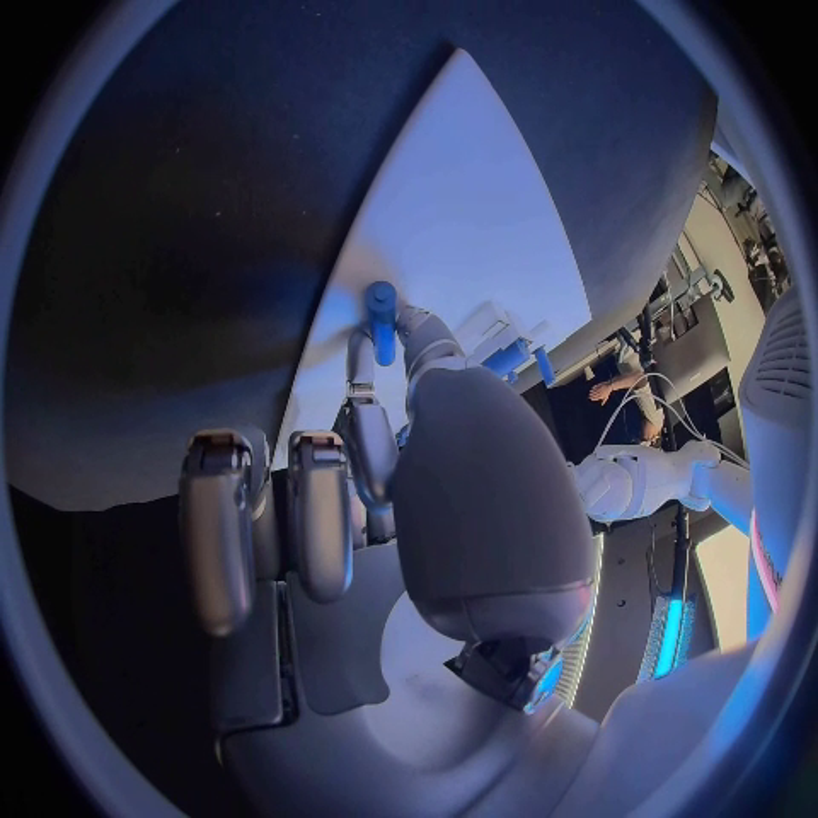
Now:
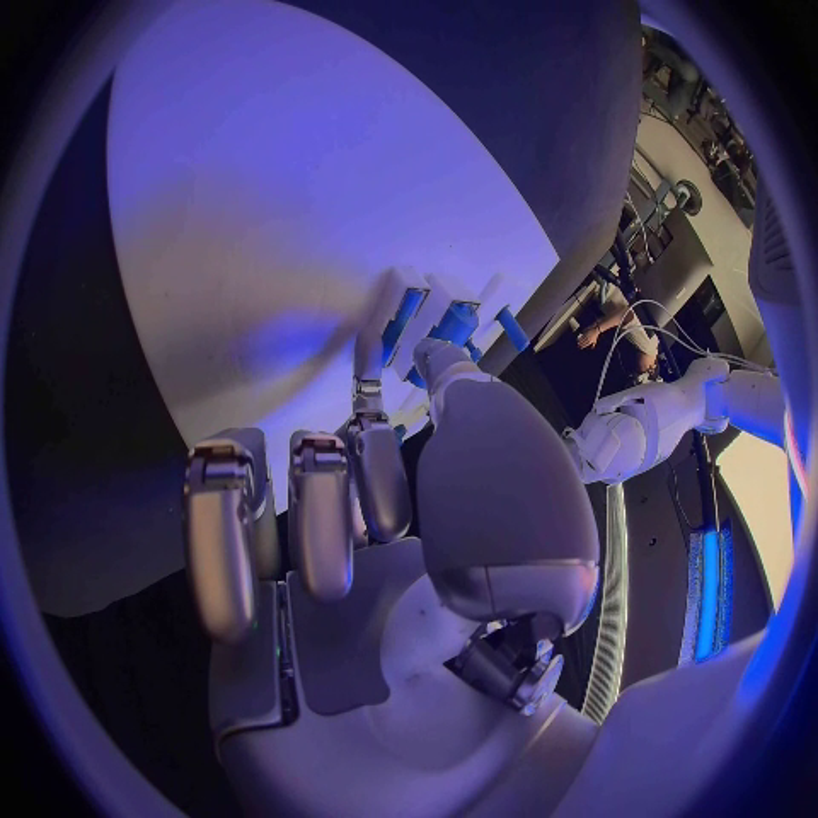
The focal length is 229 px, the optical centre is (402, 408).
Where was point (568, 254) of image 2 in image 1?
[602, 311]
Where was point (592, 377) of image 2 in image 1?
[597, 427]
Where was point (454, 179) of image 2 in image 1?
[544, 257]
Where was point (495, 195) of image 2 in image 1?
[563, 269]
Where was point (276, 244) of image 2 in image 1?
[443, 263]
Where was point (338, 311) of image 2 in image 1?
[448, 316]
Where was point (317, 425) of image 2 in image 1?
[386, 393]
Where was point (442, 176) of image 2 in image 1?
[539, 254]
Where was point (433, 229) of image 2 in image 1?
[521, 283]
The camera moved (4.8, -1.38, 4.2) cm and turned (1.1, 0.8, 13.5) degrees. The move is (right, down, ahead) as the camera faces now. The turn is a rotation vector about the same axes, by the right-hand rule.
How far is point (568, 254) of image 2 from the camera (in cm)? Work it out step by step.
Match in image 1: (602, 311)
Lens distortion: too large to triangulate
Estimated depth ≈ 26.1 cm
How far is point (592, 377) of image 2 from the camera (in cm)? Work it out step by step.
Match in image 1: (597, 427)
Lens distortion: too large to triangulate
Estimated depth ≈ 205.3 cm
